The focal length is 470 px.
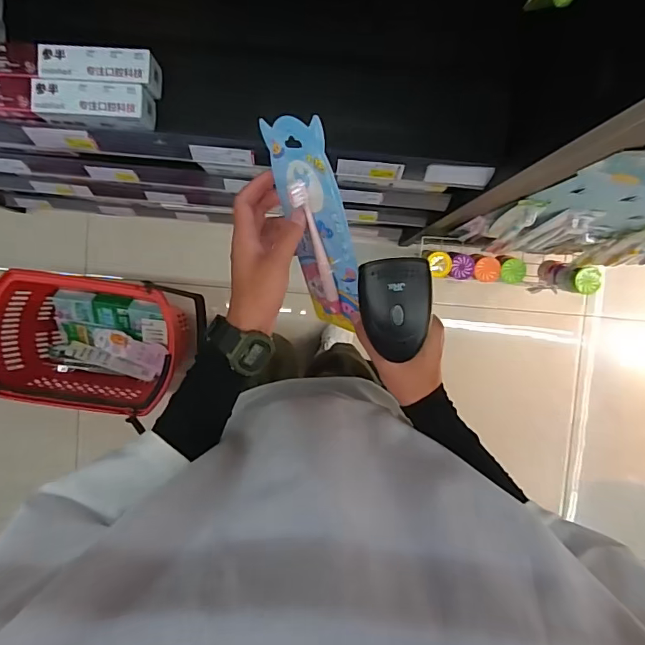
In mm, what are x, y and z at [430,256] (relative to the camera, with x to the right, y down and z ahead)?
(279, -170, 1207)

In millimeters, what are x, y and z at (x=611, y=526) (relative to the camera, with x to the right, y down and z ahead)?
(1183, 833, 1913)

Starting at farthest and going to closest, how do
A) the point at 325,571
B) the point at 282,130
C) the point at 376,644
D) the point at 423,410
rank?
the point at 423,410 → the point at 282,130 → the point at 325,571 → the point at 376,644

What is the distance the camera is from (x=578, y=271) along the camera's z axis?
3.687ft

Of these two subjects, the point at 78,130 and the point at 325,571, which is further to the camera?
the point at 78,130

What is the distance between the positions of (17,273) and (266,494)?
1.10 m

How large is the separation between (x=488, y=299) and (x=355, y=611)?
1411 millimetres

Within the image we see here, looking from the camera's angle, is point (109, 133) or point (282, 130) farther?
point (109, 133)

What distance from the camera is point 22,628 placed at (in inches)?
9.22

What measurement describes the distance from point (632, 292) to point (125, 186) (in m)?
1.83

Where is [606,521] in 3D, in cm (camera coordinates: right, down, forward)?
(116.9, 81.9, 192.8)

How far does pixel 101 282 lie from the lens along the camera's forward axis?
1.17 meters

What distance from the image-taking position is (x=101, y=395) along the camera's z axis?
1199 millimetres

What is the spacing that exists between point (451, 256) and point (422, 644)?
1082 mm

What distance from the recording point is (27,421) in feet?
5.92

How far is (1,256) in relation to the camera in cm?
177.0

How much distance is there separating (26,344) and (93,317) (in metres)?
0.18

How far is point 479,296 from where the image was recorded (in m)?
1.53

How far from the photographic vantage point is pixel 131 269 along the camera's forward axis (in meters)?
1.45

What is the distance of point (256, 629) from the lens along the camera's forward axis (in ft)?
0.73

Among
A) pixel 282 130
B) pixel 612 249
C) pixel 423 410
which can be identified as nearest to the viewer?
pixel 282 130

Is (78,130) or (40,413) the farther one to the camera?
(40,413)

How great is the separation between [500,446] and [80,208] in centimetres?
148.9
